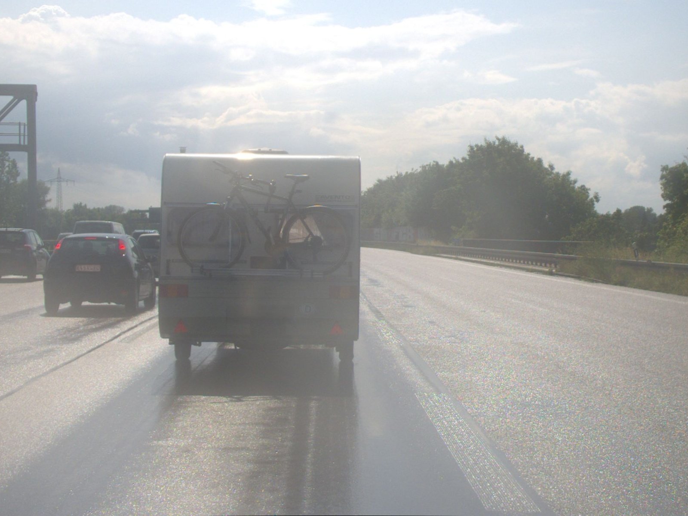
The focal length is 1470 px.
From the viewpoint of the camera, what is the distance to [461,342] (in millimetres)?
20330

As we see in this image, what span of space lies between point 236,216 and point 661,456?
625cm

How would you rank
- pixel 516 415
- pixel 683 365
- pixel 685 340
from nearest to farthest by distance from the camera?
pixel 516 415, pixel 683 365, pixel 685 340

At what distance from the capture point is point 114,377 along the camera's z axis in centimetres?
1536

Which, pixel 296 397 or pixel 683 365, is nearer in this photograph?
pixel 296 397

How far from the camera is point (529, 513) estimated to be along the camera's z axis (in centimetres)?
815

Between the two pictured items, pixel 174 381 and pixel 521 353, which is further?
pixel 521 353

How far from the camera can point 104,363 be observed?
1664 centimetres

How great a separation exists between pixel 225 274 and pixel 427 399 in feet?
8.79

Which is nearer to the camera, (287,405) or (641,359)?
(287,405)

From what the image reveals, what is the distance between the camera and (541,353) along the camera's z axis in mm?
18725

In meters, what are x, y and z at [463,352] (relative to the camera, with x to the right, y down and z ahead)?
(1.52, 1.19, 18.75)

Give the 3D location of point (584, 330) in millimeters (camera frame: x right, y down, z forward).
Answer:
(3752, 1134, 23095)

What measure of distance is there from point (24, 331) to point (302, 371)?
7262mm

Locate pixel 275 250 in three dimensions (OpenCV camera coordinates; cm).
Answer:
(-71, -7, 1546)

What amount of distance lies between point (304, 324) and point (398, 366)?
1.58 metres

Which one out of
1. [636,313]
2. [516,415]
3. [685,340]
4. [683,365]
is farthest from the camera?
[636,313]

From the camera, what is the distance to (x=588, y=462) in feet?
32.9

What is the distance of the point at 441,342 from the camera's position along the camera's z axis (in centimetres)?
2037

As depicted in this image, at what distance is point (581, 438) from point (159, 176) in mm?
6143

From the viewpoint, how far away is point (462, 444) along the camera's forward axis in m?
10.8

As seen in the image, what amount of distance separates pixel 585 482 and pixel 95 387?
6590mm

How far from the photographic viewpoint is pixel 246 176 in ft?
49.9
